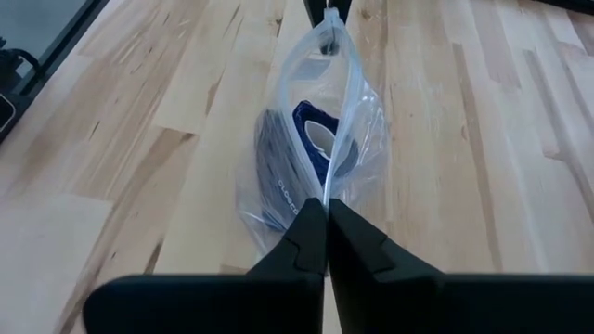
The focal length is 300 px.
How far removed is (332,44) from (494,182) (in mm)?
226

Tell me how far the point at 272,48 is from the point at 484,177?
25.7cm

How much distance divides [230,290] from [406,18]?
1.487 ft

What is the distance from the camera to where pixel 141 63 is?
28.9 cm

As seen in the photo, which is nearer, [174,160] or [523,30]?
[174,160]

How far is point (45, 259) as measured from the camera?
0.641ft

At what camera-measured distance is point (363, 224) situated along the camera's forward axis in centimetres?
8.4

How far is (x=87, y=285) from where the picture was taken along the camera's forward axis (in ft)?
0.632

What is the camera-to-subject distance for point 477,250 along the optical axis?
0.838 feet

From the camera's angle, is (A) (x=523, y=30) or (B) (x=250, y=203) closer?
(B) (x=250, y=203)

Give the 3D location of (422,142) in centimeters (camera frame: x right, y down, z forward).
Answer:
(12.7, -2.3, 30.4)

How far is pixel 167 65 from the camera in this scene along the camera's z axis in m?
0.294

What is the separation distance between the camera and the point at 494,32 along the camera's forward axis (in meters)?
0.424

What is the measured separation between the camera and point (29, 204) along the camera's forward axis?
0.690 feet

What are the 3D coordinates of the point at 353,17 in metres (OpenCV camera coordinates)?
(0.072, -0.190, 0.386)

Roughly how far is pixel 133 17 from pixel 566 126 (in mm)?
505

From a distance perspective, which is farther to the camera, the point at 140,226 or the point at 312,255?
the point at 140,226

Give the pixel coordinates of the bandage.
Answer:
[288,167]
